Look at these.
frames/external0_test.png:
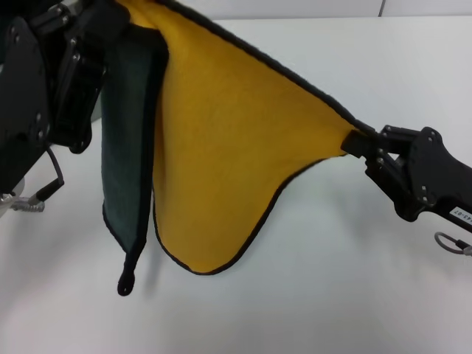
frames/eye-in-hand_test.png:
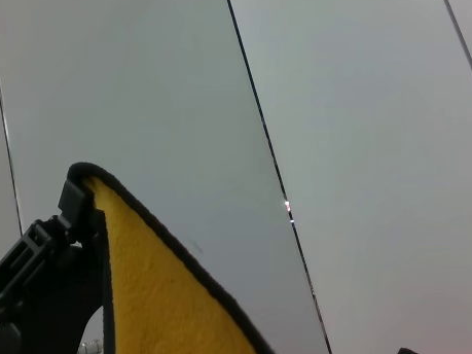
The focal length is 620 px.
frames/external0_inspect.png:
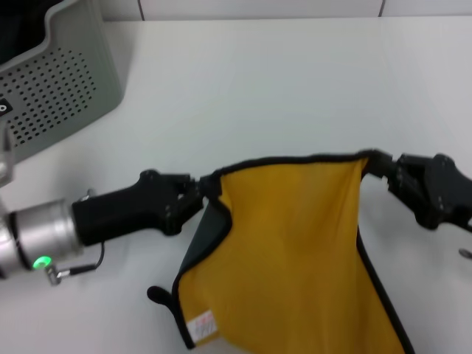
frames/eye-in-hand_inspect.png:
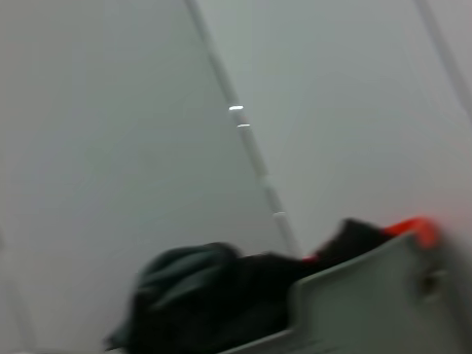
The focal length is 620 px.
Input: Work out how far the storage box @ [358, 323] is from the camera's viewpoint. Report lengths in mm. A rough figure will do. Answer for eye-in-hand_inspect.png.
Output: 543 mm
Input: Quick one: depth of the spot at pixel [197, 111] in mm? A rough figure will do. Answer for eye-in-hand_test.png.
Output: 971 mm
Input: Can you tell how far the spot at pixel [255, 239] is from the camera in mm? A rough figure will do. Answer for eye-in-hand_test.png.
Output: 942 mm
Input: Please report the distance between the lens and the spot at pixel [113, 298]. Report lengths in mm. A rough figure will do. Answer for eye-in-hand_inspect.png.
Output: 839 mm
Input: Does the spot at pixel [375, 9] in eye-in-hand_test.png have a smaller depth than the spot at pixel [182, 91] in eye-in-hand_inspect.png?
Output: Yes
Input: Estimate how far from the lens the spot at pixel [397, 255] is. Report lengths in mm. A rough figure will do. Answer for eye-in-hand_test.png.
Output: 802 mm
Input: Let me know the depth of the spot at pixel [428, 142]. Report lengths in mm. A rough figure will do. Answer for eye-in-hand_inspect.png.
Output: 721 mm
